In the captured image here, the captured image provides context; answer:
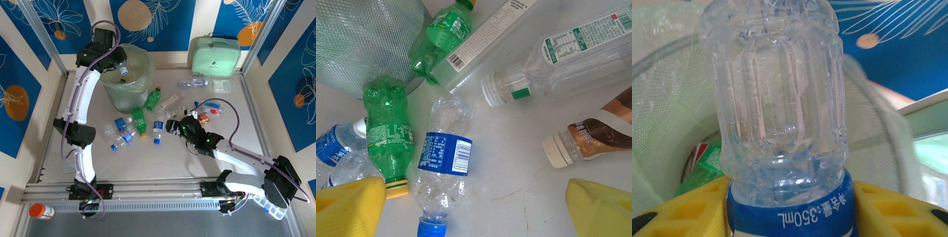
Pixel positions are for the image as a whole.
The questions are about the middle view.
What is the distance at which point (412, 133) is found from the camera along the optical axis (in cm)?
30.4

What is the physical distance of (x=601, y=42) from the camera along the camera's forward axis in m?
0.167

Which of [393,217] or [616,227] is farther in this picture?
[393,217]

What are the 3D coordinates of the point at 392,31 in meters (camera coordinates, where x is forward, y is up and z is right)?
(0.262, 0.119, -0.110)

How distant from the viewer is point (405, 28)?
0.918ft

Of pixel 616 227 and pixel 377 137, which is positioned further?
pixel 377 137

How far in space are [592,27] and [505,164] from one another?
0.161 m

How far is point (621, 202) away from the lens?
7.0 cm

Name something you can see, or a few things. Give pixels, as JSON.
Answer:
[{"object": "clear blue-capped bottle", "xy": [445, 153]}]

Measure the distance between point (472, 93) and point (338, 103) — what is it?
1.162 ft

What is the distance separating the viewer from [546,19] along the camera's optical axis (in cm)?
23.8

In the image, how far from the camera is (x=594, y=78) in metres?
0.191

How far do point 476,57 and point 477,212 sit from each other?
0.179 metres

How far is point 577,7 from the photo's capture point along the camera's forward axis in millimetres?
259

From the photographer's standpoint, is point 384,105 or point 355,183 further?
point 384,105

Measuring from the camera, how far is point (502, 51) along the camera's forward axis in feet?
0.768

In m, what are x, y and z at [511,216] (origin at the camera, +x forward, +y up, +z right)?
(0.202, -0.103, 0.040)

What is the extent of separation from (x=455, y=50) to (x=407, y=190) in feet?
0.640
